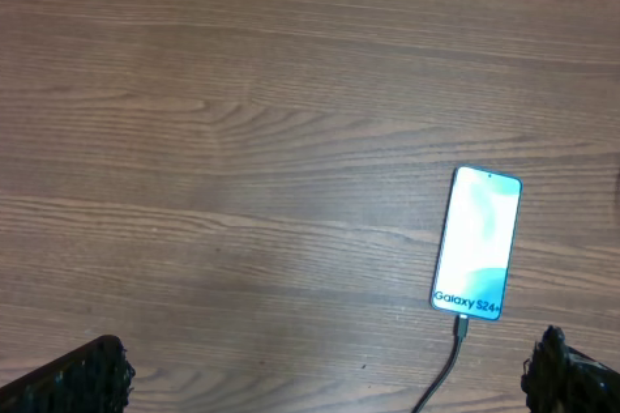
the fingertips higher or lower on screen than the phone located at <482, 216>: lower
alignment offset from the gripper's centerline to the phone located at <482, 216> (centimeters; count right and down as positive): 16, 13
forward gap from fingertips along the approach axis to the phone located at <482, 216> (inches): 13
